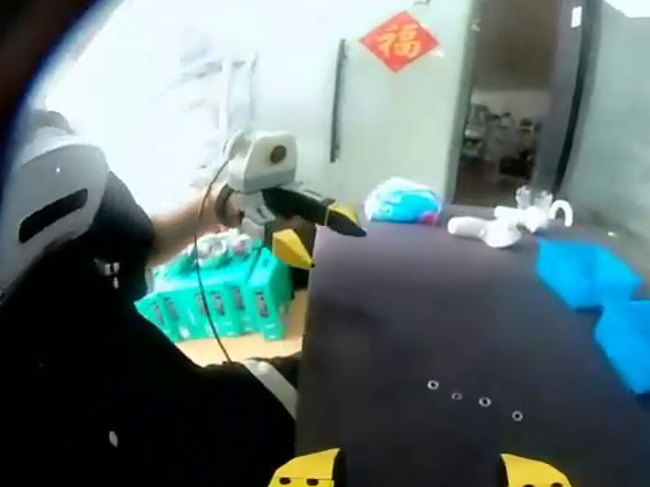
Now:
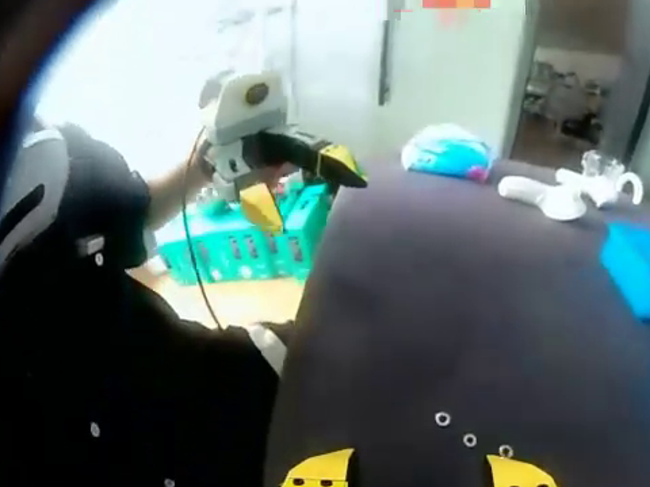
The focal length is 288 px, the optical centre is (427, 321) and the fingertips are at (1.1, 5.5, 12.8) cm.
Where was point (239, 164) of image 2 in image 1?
[264, 211]
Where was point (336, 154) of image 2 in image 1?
[341, 209]
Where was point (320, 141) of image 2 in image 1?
[326, 198]
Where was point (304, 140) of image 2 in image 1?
[312, 196]
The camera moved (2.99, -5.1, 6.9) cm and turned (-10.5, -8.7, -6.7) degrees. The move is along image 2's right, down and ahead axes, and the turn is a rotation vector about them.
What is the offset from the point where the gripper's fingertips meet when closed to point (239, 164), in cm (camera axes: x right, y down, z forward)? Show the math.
Same point in image 1: (264, 211)
Lens distortion: too large to triangulate
Depth by eye ≈ 16.7 cm
Right of the camera ≈ -15.1 cm
Down from the camera ≈ -12.6 cm
Offset = (right, down, depth) − fingertips = (-15.1, -12.6, 16.7) − (1.1, 5.5, 12.8) = (-16.2, -18.1, 3.9) cm
Between the fingers? no
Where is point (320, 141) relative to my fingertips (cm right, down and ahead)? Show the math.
Same point in image 1: (326, 198)
Lens distortion: too large to triangulate
Depth by eye ≈ 20.1 cm
Right of the camera ≈ -9.3 cm
Down from the camera ≈ -15.7 cm
Offset = (right, down, depth) − fingertips = (-9.3, -15.7, 20.1) − (1.1, 5.5, 12.8) = (-10.4, -21.2, 7.3) cm
Between the fingers? no
